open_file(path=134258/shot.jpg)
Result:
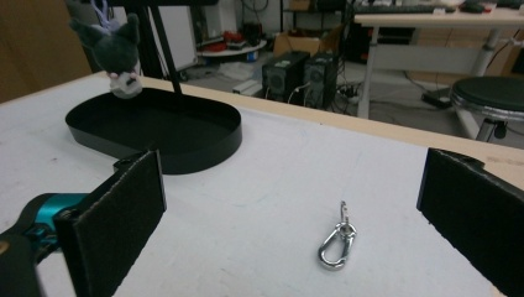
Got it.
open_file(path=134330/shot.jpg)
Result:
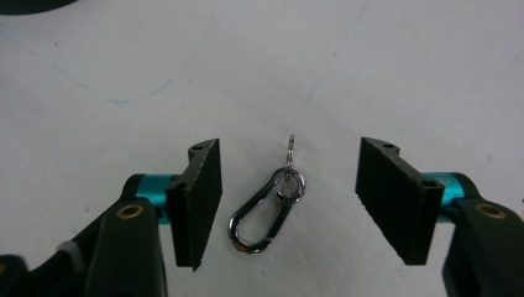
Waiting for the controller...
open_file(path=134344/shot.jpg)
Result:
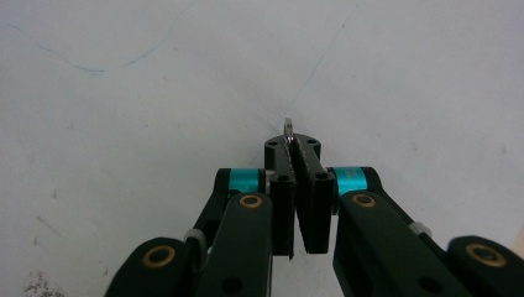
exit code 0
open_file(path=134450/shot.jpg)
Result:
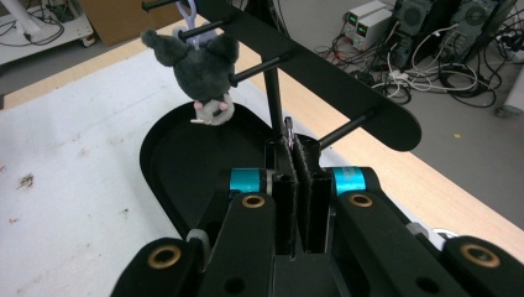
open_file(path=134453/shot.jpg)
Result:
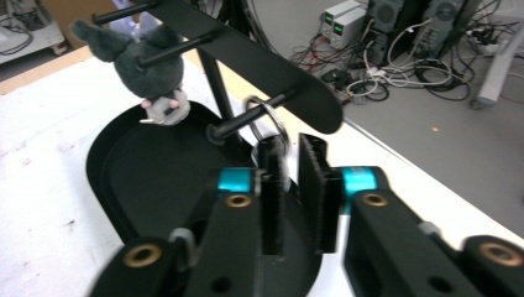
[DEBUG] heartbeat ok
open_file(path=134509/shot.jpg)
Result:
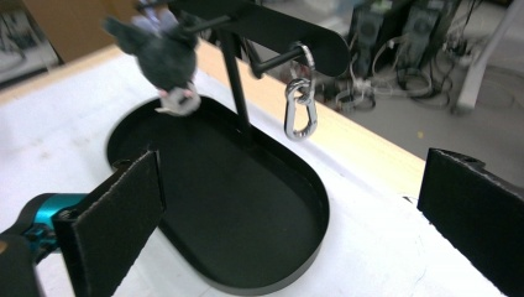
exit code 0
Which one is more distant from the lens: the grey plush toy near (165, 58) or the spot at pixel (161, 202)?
The farther one is the grey plush toy near (165, 58).
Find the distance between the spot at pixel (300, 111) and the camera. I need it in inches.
I'd say 16.3 inches.
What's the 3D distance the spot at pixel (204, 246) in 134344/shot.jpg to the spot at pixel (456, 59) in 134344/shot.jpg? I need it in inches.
~6.3 inches
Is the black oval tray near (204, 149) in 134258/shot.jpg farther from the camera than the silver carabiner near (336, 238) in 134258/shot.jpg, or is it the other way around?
The black oval tray is the farther one.
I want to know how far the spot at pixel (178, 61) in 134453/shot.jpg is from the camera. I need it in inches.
Around 10.3 inches.
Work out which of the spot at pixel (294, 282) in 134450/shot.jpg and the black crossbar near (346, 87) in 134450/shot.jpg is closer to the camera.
The closer one is the black crossbar near (346, 87) in 134450/shot.jpg.
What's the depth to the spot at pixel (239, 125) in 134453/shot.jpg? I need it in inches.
I'd estimate 3.8 inches.
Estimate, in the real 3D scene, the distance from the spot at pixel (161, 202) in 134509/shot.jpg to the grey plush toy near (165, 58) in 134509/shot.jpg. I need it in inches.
The distance is about 9.3 inches.
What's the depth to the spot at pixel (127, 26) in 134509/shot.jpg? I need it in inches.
It's 10.6 inches away.
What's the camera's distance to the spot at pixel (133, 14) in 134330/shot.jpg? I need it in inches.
The camera is 6.7 inches from the spot at pixel (133, 14) in 134330/shot.jpg.
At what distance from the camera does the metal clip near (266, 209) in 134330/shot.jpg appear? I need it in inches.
The metal clip near (266, 209) in 134330/shot.jpg sits about 5.5 inches away.
